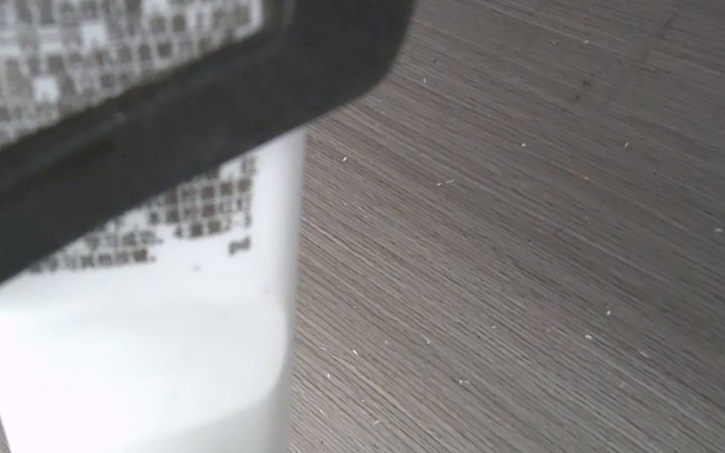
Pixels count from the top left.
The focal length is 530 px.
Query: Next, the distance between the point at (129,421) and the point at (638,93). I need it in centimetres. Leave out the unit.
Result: 33.3
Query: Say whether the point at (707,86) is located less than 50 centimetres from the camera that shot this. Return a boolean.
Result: true
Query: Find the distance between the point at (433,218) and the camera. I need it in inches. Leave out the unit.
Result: 13.2
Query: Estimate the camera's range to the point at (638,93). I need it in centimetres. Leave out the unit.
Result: 34.8
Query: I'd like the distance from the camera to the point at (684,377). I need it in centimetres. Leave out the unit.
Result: 30.3
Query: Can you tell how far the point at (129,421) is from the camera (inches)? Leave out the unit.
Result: 2.9
